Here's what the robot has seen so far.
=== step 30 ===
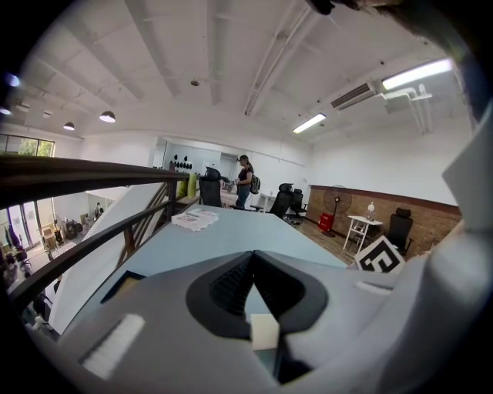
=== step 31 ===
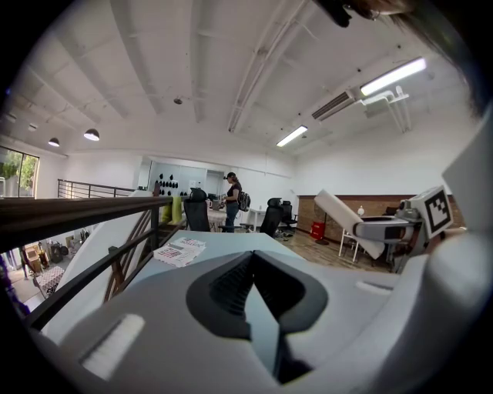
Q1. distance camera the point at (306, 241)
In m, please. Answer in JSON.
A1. {"answer_m": 2.94}

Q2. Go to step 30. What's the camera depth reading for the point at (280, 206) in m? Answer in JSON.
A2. {"answer_m": 1.74}

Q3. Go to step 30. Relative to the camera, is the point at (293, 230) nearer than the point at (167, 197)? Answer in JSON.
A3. {"answer": true}

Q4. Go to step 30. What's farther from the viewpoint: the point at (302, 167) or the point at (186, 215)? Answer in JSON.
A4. {"answer": "point at (302, 167)"}

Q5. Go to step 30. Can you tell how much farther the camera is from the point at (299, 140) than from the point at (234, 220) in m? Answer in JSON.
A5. {"answer_m": 3.19}

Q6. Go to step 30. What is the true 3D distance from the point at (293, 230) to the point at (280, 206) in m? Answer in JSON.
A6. {"answer_m": 1.02}

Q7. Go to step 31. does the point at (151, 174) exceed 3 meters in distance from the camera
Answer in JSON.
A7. {"answer": true}

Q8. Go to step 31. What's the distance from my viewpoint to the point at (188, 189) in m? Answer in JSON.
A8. {"answer_m": 4.61}

